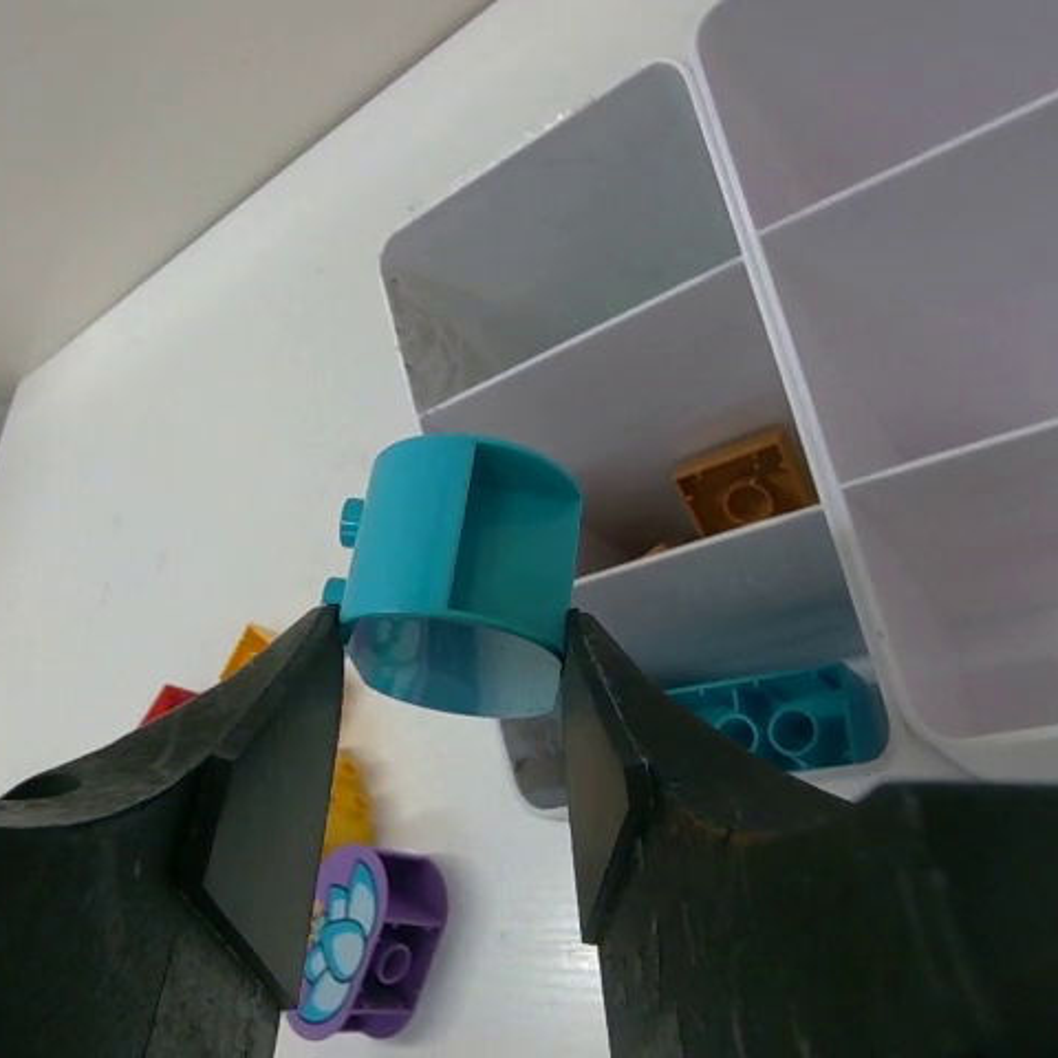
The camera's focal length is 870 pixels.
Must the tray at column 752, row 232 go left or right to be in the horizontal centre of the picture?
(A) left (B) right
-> A
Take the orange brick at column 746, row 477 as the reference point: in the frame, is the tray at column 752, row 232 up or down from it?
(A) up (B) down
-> A
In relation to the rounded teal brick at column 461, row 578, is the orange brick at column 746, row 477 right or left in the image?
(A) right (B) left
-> A
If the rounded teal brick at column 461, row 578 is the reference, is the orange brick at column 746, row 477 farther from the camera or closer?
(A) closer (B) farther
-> B
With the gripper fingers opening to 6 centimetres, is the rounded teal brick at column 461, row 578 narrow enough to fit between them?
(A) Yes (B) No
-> A
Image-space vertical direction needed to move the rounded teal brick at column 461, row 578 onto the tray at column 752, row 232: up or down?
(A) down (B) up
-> B
